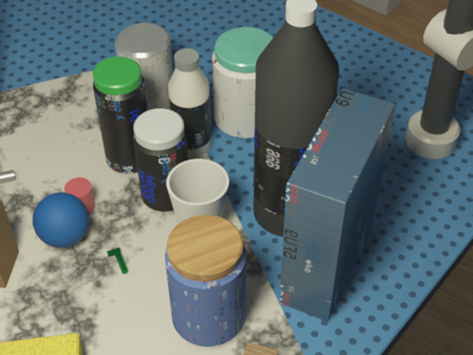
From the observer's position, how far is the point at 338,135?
809 mm

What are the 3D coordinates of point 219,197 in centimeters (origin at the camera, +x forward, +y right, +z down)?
(91.3, -2.0, 2.3)

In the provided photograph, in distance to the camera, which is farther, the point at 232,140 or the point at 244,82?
the point at 232,140

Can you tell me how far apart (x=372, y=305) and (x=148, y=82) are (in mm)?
422

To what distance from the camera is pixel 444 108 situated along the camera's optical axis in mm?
1017

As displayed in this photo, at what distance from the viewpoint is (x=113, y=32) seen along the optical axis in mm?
1260

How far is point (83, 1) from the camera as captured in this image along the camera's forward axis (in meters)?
1.315

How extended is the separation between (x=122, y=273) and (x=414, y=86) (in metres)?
0.516

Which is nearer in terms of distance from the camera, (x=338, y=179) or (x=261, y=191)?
(x=338, y=179)

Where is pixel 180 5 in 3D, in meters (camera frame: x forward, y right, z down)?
(1.307, -0.091, -0.280)

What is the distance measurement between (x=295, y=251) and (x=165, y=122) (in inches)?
8.93

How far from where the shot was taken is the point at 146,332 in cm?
89.2

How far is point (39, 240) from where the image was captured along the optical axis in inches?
38.59

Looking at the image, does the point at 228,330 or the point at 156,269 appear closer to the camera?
the point at 228,330

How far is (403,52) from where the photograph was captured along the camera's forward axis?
4.013ft

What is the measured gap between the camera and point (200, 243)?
80.4cm

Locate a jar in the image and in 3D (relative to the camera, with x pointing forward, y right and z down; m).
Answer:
(236, 79), at (1.016, 0.000, -0.124)

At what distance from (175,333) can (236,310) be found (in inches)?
3.44

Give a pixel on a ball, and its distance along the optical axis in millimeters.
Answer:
[60,220], 926 millimeters
